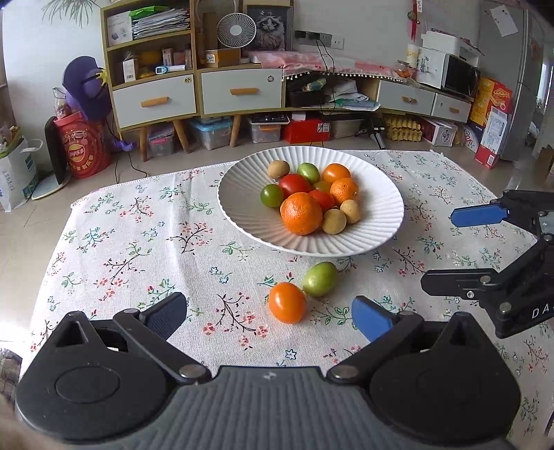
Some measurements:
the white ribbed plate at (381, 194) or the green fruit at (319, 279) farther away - the white ribbed plate
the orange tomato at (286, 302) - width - 0.03 m
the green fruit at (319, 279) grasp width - 0.03 m
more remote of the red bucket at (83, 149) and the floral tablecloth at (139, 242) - the red bucket
